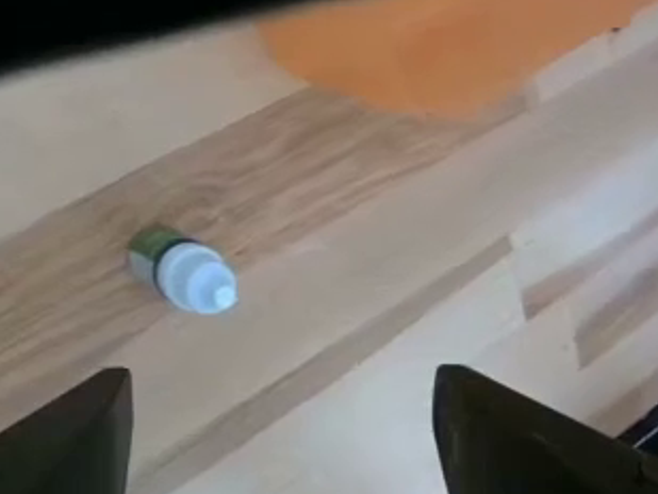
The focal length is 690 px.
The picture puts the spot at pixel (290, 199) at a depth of 23 cm.
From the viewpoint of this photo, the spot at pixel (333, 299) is 25 cm away.
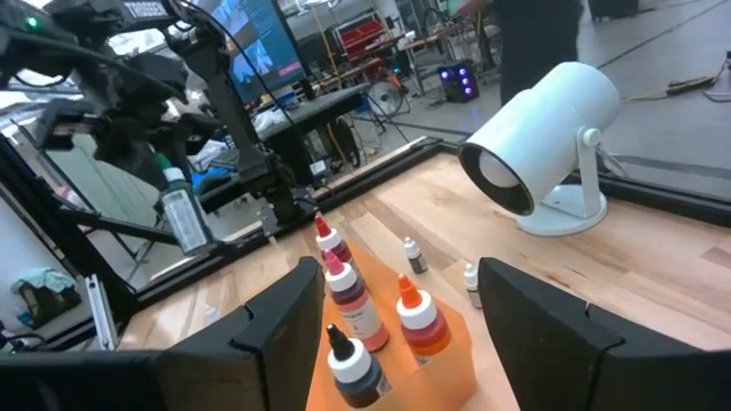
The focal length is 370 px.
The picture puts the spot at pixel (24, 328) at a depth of 321 cm.
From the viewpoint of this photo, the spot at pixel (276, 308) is 7 cm away.
